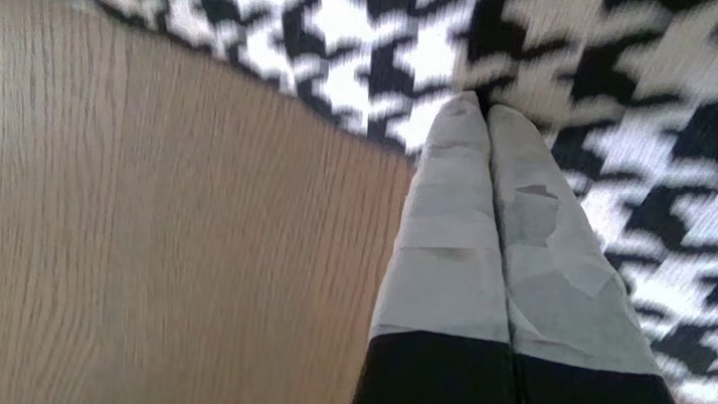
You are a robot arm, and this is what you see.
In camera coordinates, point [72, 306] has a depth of 0.423 meters.
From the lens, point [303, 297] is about 0.358 meters away.
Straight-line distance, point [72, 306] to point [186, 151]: 0.142 meters.
